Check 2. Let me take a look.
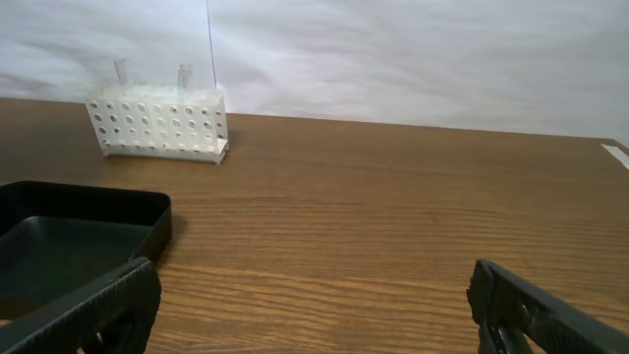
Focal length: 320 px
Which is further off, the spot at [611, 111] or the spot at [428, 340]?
The spot at [611, 111].
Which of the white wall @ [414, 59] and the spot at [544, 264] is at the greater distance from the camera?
The white wall @ [414, 59].
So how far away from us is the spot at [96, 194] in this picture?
33.9 centimeters.
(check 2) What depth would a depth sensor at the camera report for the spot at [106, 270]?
30.4 centimeters.
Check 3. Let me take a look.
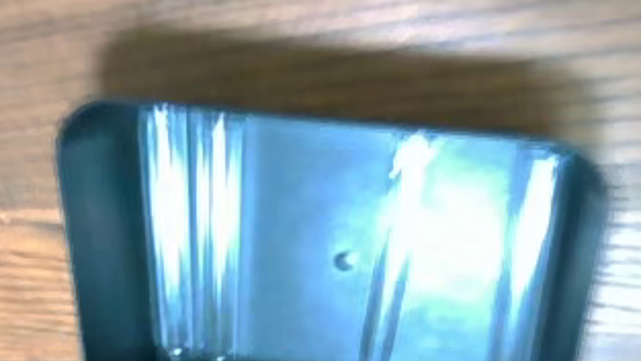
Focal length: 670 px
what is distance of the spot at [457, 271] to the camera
26.4 centimeters.
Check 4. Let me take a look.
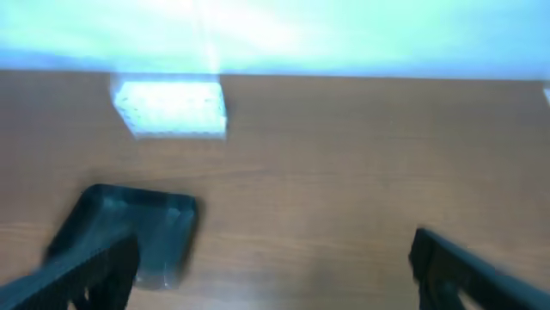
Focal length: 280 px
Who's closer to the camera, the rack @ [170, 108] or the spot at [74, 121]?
The rack @ [170, 108].
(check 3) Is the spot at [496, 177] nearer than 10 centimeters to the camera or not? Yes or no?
No.
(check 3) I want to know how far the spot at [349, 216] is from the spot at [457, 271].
4.9 centimeters.
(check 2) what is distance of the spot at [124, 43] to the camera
57.0 centimeters.
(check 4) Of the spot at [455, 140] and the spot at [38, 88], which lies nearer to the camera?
The spot at [455, 140].
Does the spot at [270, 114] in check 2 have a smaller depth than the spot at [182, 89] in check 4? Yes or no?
No.
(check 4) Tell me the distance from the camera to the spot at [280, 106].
59.5 centimeters.
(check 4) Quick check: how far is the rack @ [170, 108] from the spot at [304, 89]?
29.4 centimeters.
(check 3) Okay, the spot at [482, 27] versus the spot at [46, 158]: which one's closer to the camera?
The spot at [482, 27].
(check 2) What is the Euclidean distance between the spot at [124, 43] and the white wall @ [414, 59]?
51.5 centimeters.
